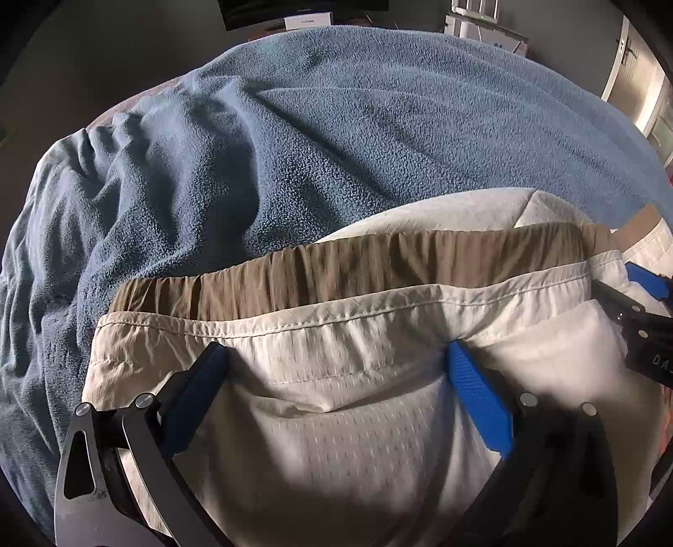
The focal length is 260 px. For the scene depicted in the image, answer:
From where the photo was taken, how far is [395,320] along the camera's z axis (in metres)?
0.102

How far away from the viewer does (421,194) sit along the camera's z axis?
0.506 ft

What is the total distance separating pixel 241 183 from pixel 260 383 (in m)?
0.131

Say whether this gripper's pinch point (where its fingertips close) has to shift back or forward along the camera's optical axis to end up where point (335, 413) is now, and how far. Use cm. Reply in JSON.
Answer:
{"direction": "back", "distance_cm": 3.1}

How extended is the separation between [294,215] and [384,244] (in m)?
0.065

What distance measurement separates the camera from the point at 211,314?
117 mm

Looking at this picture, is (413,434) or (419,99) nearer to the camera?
(413,434)

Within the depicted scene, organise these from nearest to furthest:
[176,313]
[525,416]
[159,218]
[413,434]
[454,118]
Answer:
1. [525,416]
2. [413,434]
3. [176,313]
4. [159,218]
5. [454,118]

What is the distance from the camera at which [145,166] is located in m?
0.172

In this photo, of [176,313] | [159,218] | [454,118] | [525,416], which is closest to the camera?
[525,416]

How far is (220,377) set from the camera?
99 mm

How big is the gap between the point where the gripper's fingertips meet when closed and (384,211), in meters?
0.080

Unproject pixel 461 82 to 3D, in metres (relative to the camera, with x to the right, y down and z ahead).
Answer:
(0.131, -0.200, 0.191)

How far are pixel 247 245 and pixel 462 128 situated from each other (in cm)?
19.6

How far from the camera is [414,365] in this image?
4.04 inches

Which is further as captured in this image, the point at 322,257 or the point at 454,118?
the point at 454,118

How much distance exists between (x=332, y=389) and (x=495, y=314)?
81mm

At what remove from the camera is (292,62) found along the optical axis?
0.709ft

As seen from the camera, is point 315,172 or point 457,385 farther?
point 315,172

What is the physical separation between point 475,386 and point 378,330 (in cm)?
4.5

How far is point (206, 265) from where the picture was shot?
0.460 feet

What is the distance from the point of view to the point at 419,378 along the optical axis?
10.3 cm

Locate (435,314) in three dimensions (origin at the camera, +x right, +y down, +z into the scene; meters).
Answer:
(0.044, 0.018, 0.108)

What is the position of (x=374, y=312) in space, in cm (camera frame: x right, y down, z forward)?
(1.5, 1.5, 10.1)

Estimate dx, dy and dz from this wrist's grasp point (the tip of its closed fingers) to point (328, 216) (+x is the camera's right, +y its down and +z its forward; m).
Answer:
(-0.004, -0.068, 0.020)

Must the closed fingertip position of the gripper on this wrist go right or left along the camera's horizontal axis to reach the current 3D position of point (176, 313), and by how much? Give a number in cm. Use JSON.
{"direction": "left", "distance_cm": 8.5}

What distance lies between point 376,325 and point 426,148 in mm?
142
